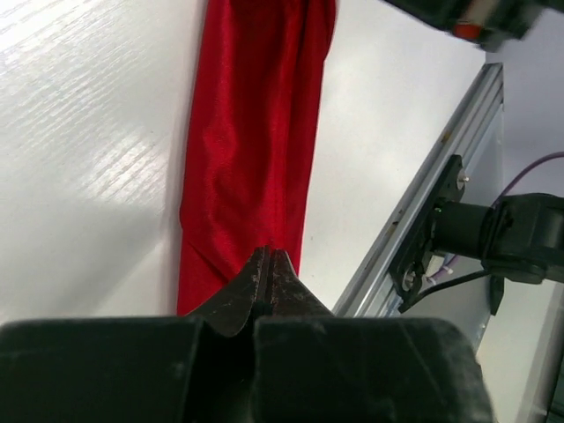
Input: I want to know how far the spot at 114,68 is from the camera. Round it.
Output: 0.14m
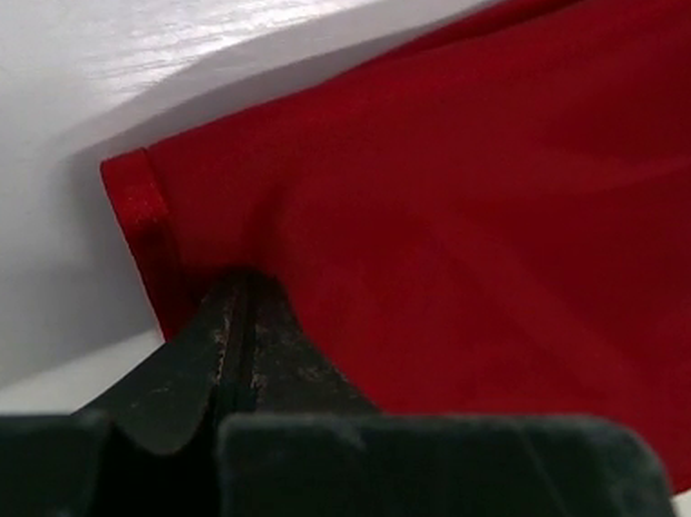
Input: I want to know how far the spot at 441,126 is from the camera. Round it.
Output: 0.16m
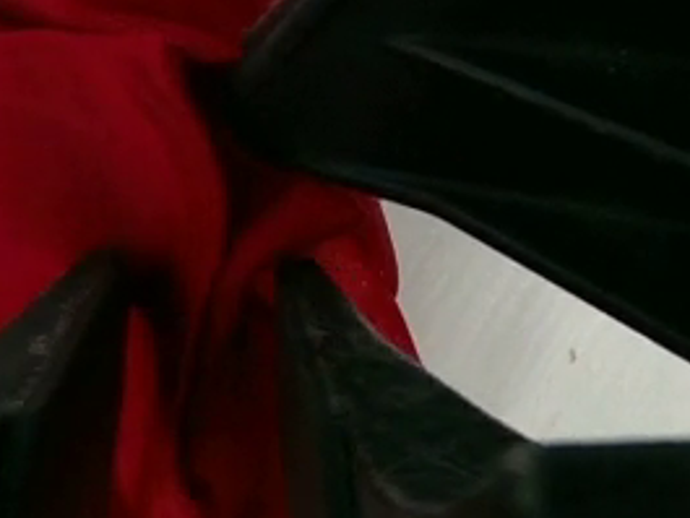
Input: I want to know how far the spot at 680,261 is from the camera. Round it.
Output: 0.09m
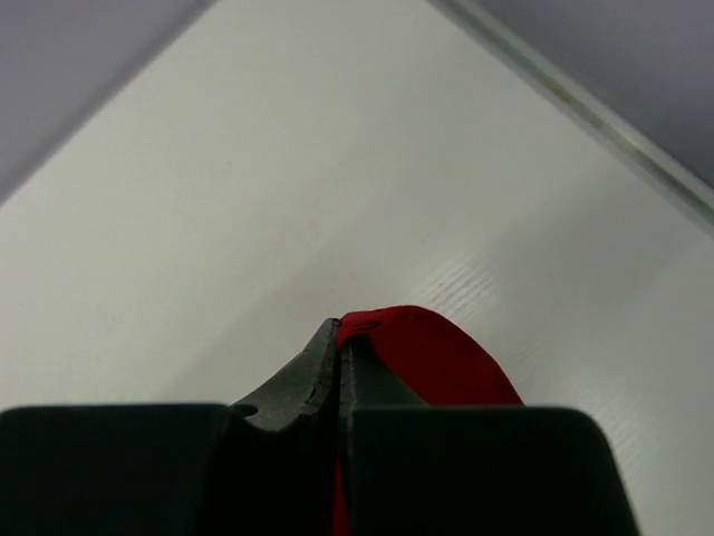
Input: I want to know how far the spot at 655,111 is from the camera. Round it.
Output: 0.32m
